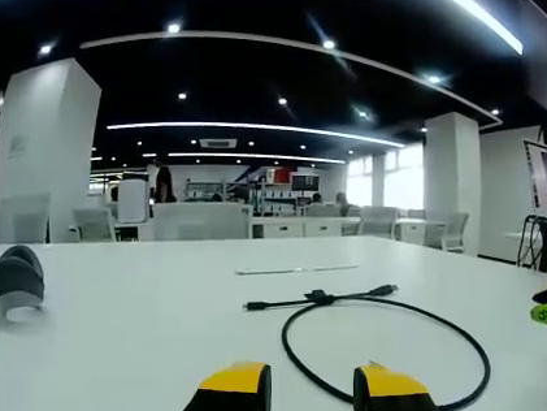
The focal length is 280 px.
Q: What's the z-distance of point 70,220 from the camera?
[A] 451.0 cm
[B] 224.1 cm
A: [B]
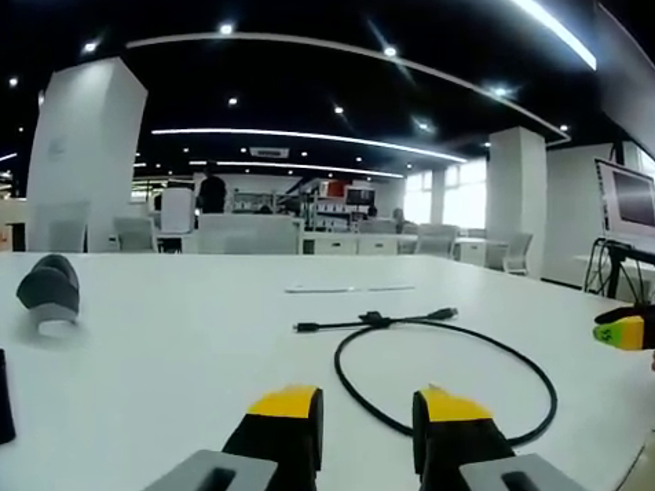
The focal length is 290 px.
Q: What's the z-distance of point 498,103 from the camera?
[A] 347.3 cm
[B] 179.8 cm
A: [A]
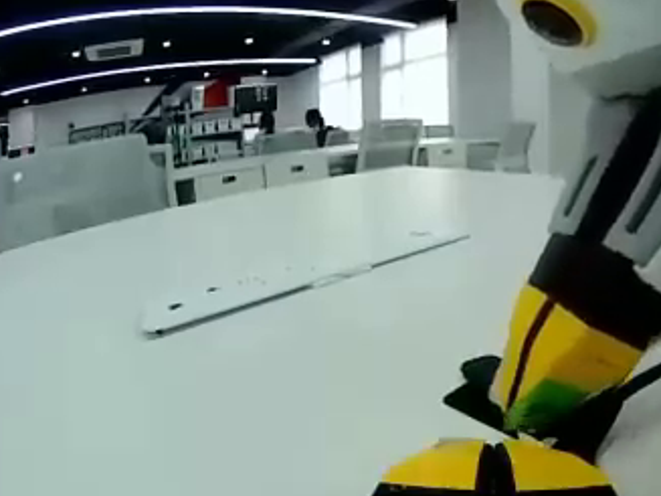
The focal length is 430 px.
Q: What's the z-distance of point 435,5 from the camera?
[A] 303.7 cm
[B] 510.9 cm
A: [B]
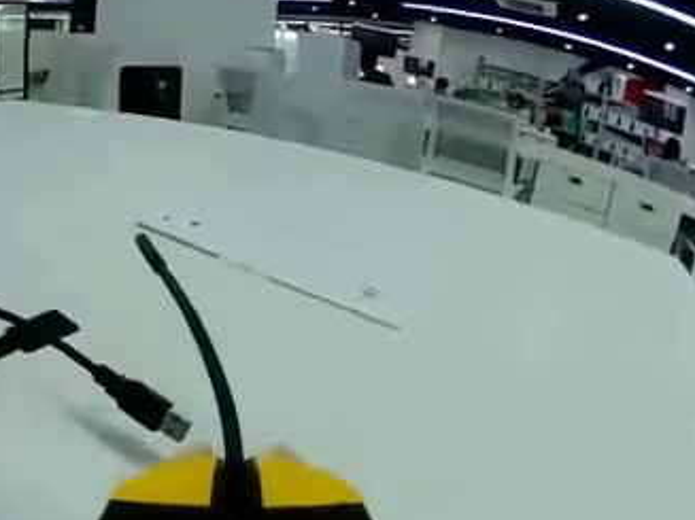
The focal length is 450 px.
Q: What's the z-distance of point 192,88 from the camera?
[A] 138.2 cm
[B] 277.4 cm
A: [B]
